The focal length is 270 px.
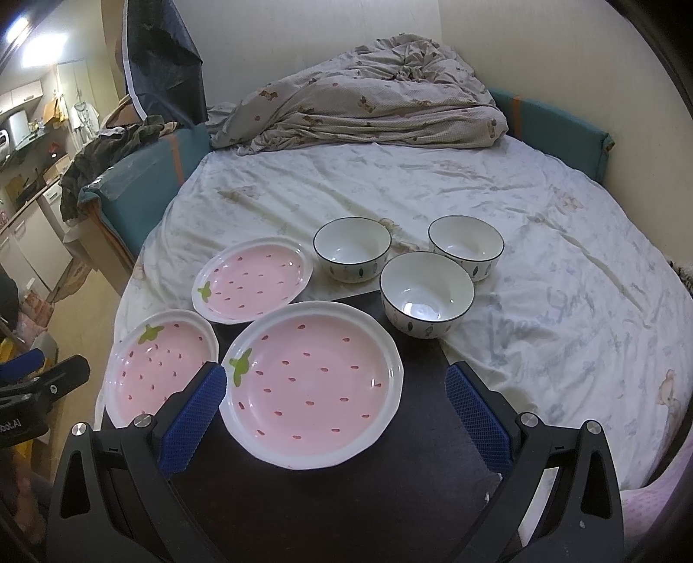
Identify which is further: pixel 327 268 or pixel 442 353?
pixel 327 268

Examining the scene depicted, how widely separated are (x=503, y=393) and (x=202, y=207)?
729 mm

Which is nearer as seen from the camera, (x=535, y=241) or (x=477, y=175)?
(x=535, y=241)

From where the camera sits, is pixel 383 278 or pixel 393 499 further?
pixel 383 278

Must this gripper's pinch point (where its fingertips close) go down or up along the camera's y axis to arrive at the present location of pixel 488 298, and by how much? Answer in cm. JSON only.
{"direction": "up", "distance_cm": 2.4}

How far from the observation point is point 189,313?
1.102 feet

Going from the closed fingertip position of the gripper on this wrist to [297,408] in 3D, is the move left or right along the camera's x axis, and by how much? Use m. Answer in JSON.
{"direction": "left", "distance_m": 0.042}

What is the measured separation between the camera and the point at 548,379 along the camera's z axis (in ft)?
0.72

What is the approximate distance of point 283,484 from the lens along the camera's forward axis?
8.16 inches

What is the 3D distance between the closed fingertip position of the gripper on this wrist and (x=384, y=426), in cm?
13.0

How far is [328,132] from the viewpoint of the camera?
34.28 inches

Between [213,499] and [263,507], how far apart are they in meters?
0.06

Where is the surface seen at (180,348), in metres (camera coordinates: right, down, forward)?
(-0.219, 0.084, 0.324)

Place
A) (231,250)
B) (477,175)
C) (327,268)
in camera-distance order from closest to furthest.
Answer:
(327,268) → (231,250) → (477,175)

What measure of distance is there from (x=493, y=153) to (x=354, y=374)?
2.807 ft

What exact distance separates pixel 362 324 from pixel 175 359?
258 millimetres

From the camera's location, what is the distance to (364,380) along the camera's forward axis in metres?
0.28

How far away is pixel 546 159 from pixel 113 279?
5.542 feet

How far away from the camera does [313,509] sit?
7.36 inches

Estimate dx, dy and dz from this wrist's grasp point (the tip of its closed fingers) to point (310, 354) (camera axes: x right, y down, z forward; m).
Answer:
(-0.032, 0.042, 0.181)

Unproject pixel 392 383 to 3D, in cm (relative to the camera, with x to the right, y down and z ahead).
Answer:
(5.6, 9.4, 24.9)

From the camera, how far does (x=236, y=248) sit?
45.7cm

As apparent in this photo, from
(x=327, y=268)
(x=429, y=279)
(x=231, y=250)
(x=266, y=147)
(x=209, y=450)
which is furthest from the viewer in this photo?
(x=266, y=147)

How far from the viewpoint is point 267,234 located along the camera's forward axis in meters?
0.50

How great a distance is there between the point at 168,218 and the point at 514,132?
136.1cm

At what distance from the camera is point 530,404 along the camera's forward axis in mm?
205

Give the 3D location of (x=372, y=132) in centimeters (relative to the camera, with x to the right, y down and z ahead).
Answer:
(13.1, -55.9, 83.6)
